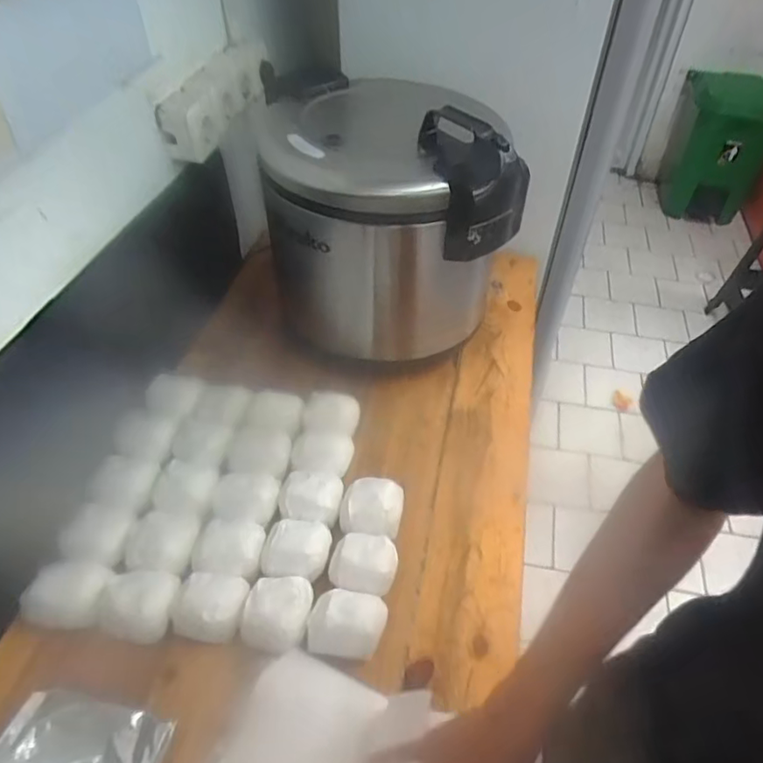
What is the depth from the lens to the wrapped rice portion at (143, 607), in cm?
66.2
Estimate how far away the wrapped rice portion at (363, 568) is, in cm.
71.8
